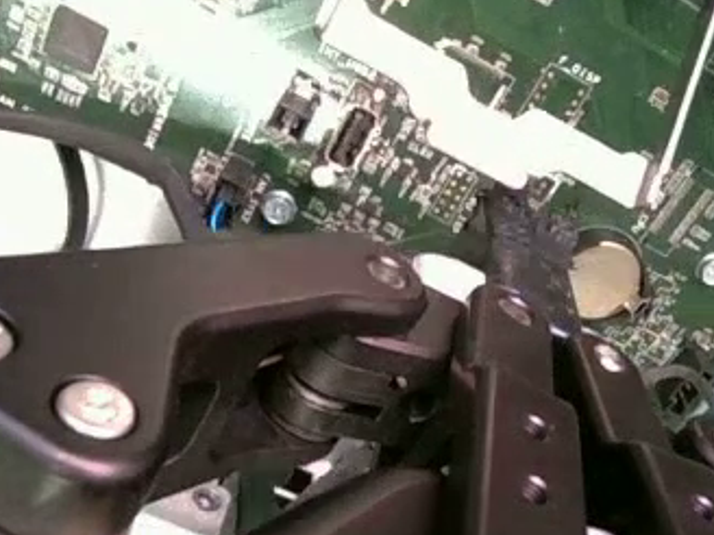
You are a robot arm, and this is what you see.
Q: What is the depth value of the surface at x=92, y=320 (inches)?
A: About 3.2 inches.
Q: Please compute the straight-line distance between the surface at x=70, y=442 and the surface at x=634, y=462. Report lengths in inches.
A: About 2.4 inches.
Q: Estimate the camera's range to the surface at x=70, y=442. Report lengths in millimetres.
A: About 68 millimetres.
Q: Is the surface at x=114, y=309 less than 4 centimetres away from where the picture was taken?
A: No.
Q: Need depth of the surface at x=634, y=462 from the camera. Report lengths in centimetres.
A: About 9.6 centimetres.
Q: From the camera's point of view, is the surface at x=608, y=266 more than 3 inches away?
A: Yes.
